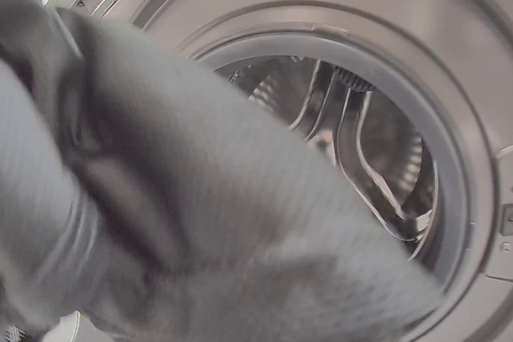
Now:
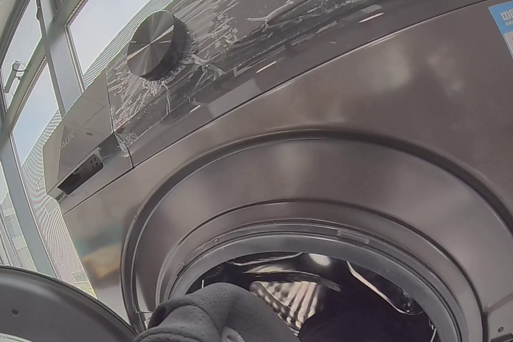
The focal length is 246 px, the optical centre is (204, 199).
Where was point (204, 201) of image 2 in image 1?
[184, 25]
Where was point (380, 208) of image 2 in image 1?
[368, 3]
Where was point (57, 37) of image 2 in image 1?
out of view
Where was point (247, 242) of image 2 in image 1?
[224, 54]
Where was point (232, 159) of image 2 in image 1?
out of view
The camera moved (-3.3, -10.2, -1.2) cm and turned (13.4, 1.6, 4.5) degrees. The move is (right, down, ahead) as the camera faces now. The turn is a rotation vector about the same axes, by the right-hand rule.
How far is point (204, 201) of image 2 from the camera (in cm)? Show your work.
In image 1: (184, 25)
Lens distortion: too large to triangulate
Depth by eye ≈ 22.1 cm
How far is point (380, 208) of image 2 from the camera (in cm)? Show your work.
In image 1: (368, 3)
Lens distortion: too large to triangulate
Depth by eye ≈ 14.4 cm
